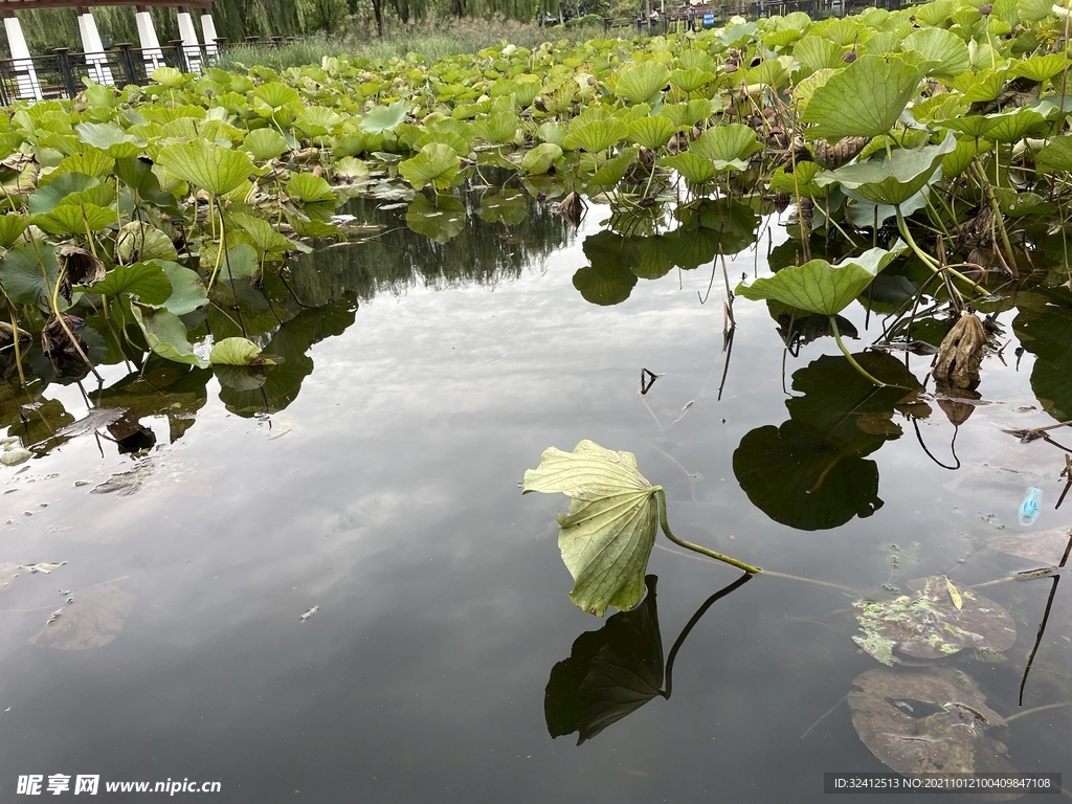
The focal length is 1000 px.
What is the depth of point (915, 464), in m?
2.184
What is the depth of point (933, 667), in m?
1.663
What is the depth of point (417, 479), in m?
2.276
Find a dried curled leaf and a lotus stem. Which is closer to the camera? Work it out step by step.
Dried curled leaf: pixel (962, 353), depth ≈ 247.0 cm
Lotus stem: pixel (690, 544), depth ≈ 185.9 cm
Compare the depths: 185.9 < 247.0
Answer: lotus stem
